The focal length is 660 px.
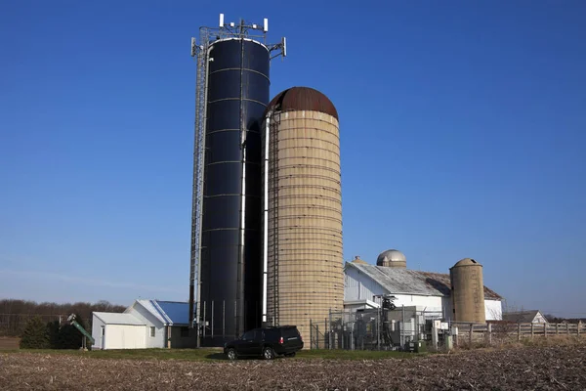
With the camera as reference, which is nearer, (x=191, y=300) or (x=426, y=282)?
(x=191, y=300)

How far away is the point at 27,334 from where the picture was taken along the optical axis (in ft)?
182

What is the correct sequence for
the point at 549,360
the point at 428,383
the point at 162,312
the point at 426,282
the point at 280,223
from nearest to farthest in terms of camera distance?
the point at 428,383
the point at 549,360
the point at 280,223
the point at 162,312
the point at 426,282

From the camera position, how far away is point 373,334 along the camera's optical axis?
41.0 meters

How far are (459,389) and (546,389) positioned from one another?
7.25 feet

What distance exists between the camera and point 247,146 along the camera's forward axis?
157 feet

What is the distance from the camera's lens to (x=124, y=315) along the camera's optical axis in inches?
2165

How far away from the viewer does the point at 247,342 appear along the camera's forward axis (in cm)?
3466

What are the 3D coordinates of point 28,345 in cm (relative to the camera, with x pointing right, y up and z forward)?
(-2222, -1261, 5516)

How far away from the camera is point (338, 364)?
28375 millimetres

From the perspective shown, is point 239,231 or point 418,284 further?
point 418,284

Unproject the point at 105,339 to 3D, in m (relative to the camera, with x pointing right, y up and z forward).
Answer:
(-14.75, -11.36, 51.72)

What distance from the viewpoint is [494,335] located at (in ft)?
134

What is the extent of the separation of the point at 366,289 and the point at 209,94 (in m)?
23.4

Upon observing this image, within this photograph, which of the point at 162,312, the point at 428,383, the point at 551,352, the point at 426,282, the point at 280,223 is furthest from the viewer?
the point at 426,282

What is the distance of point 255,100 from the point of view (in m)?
49.2

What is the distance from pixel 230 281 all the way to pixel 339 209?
915 centimetres

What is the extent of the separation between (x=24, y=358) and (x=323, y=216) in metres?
20.1

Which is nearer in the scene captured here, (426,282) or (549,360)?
(549,360)

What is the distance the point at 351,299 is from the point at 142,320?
62.5 ft

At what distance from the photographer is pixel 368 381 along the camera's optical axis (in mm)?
20297

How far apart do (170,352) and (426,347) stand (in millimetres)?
16003

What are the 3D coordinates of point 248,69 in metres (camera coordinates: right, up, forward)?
(-3.35, 9.47, 49.50)
